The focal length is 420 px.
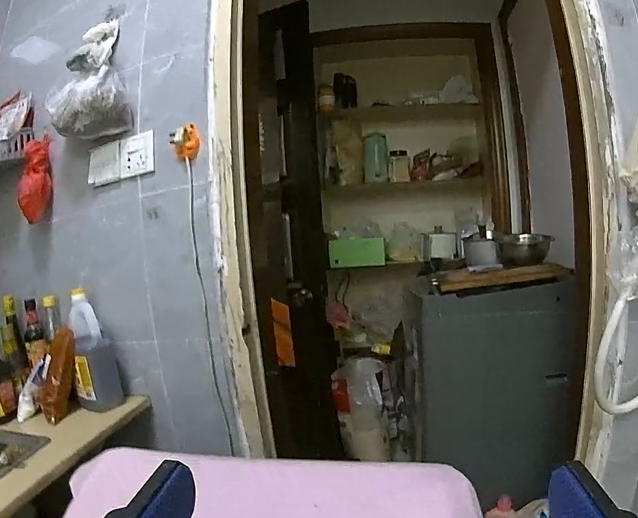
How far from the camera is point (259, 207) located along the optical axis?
2.928 feet

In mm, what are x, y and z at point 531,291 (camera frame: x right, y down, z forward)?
(571, 72, 1039)

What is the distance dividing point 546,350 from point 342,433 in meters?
0.96

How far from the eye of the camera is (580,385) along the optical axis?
0.73 meters

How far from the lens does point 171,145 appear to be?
0.79 metres

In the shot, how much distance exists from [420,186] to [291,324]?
962 millimetres

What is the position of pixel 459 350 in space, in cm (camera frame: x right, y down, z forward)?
(37.3, 23.7, 106.0)

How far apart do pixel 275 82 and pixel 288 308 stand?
35.88 inches

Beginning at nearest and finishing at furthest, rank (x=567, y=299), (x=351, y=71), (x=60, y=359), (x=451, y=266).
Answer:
(x=60, y=359)
(x=567, y=299)
(x=451, y=266)
(x=351, y=71)

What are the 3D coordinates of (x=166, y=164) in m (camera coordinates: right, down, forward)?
(-0.304, -0.198, 0.794)

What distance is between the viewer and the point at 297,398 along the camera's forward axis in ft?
5.15

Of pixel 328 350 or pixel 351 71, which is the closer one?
pixel 328 350

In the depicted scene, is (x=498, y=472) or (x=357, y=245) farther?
(x=357, y=245)

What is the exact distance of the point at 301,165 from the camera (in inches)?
63.81

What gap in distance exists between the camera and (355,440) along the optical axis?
5.412ft

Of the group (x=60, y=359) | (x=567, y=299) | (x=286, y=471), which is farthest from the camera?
(x=567, y=299)

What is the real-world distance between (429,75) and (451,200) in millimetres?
686

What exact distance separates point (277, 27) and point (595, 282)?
153.9 centimetres

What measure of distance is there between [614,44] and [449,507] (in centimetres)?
86.3

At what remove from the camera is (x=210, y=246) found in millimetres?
791

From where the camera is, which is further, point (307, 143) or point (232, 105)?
point (307, 143)

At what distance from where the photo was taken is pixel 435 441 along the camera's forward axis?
109.1 cm

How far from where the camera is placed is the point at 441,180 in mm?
1958
